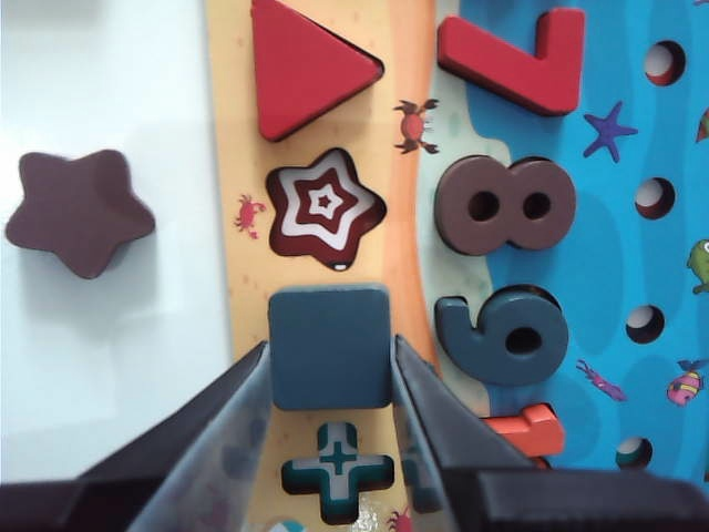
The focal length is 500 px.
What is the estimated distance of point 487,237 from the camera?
0.466 feet

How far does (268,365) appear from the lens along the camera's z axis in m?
0.126

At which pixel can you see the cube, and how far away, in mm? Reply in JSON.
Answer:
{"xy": [330, 346], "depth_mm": 134}

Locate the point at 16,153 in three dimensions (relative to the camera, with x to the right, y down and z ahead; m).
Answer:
(-0.089, -0.029, 0.130)

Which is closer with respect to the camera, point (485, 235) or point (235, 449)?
point (235, 449)

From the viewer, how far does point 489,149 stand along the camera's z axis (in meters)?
0.144

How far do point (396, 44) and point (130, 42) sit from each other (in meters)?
0.070

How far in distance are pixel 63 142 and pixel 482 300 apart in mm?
124

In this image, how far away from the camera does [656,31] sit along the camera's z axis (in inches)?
5.60

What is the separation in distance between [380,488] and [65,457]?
9.4 cm

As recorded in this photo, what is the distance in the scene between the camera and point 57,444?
0.474 ft

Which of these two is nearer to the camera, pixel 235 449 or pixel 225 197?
pixel 235 449

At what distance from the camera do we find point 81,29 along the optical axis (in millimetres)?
130

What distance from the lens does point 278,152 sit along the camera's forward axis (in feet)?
0.461

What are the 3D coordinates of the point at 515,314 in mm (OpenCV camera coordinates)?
(45, 14, 147)

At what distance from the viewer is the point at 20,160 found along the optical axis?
0.121m

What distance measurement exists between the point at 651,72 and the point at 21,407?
0.664 feet
